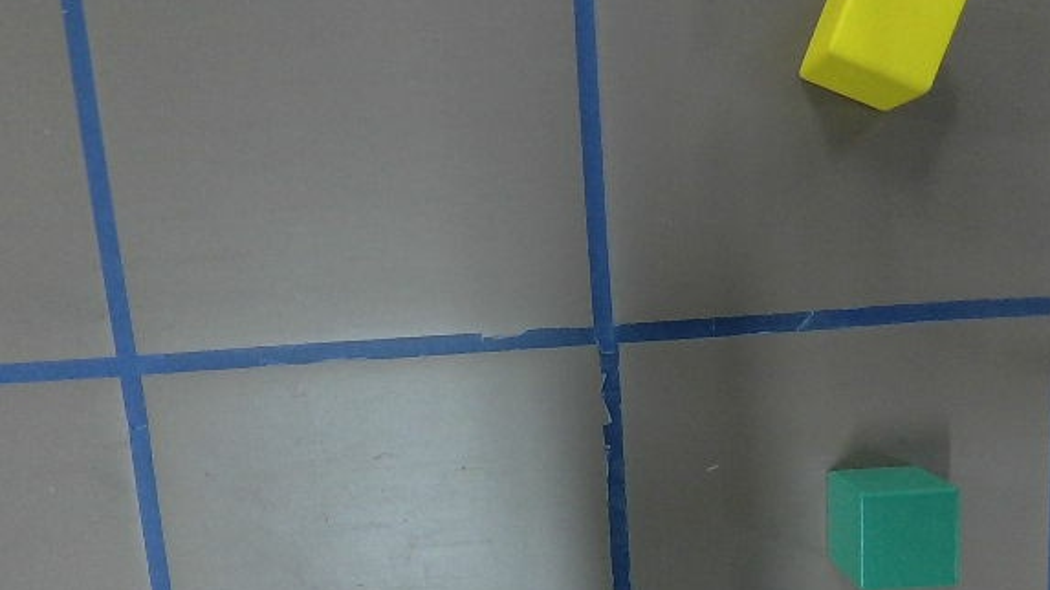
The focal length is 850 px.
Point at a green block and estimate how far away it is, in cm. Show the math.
Pixel: (893, 519)
Endpoints: (829, 529), (959, 529)
Span in the image = 959 − 829 = 130 px
Physical span ≈ 6.3 cm
Distance = focal length × physical span ÷ span in the image = 850 × 6.3 ÷ 130 = 41.2 cm
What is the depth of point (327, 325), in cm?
42.4
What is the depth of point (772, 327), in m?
0.435
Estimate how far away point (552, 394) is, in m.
0.435
